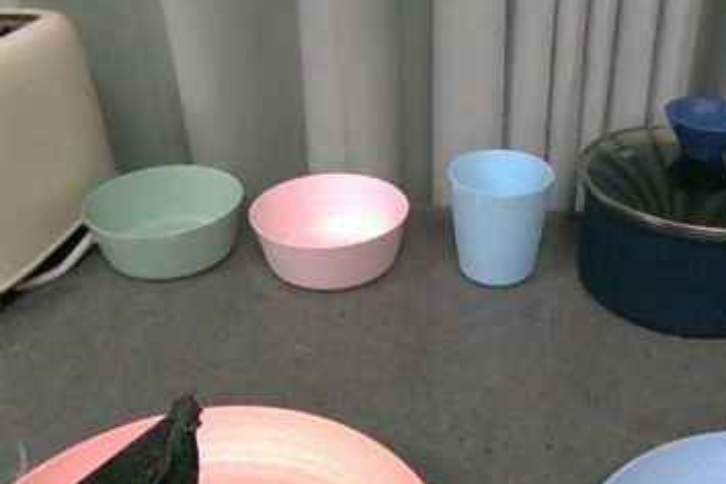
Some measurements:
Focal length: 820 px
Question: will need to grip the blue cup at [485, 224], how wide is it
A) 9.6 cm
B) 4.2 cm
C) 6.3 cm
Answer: C

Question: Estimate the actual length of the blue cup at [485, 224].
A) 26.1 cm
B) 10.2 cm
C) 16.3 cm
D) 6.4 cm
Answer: B

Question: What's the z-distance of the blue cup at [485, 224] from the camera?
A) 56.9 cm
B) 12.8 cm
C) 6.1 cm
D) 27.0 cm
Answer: A

